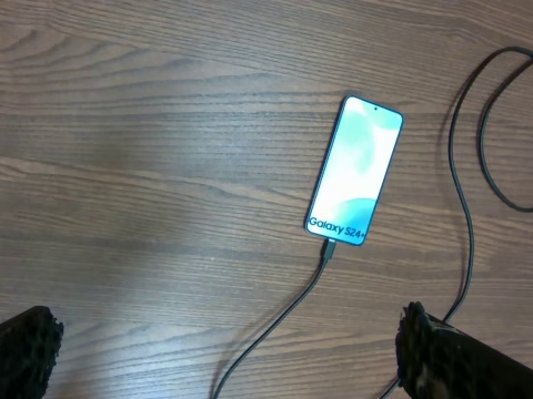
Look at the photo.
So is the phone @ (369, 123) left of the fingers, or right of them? Right.
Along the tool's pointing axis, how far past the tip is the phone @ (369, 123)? 32.5 centimetres.
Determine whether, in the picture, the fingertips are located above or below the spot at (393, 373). Above.
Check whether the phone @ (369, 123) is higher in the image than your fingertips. Yes.
